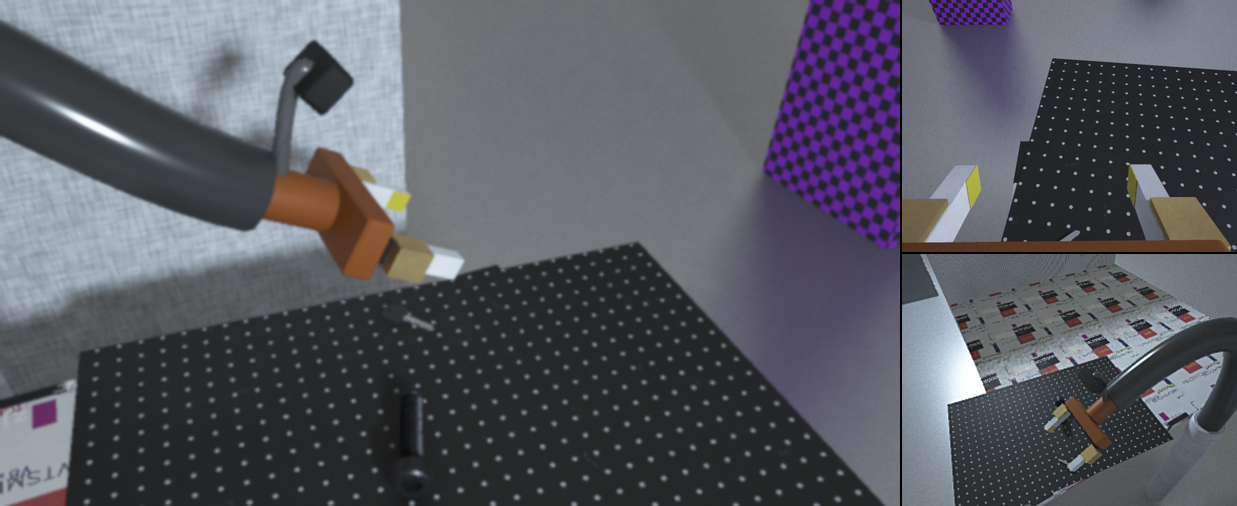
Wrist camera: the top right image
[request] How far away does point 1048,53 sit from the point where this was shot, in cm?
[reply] About 146.3 centimeters from the camera.
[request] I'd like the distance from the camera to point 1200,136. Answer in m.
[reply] Around 0.326 meters.
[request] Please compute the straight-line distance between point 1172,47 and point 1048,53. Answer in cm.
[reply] Around 71.5 centimeters, point to point.
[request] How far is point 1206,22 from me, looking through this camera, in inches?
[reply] Point 1206,22 sits about 64.6 inches away.
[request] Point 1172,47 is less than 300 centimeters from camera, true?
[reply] Yes.
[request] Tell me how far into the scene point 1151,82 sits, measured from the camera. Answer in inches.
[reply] I'd say 15.4 inches.
